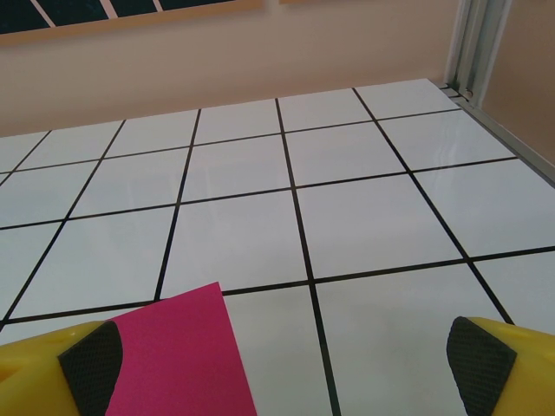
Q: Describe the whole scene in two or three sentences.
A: A glossy white tiled surface with dark grout lines stretches back to a beige wall. A flat bright pink sheet lies on the tiles near the bottom left. Yellow gripper fingers with dark pads show at the lower left and right edges.
Q: please estimate depth for the sheet at x=182, y=364
Roughly is fine.
A: 185 millimetres.
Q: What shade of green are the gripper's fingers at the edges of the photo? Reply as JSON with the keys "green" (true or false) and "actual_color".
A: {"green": false, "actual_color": "yellow with dark grey pads"}
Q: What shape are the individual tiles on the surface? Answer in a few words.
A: Four-sided, roughly square
